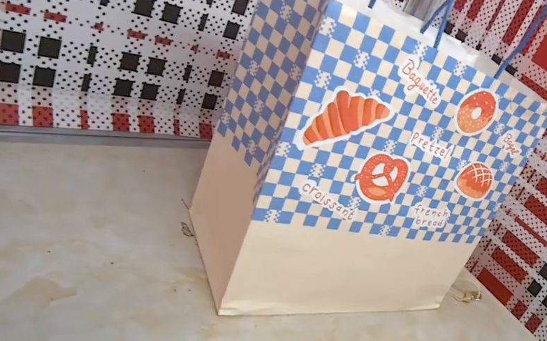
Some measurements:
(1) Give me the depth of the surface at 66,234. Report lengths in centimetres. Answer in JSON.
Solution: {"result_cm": 49.3}
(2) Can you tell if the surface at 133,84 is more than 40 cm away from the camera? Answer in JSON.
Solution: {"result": true}
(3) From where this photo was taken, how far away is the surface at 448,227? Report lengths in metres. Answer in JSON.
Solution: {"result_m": 0.485}
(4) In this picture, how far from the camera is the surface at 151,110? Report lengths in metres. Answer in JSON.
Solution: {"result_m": 0.722}
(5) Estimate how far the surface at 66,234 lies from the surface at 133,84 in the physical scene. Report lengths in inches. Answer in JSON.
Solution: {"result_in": 9.8}
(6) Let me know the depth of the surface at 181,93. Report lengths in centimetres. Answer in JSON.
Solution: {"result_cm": 72.7}
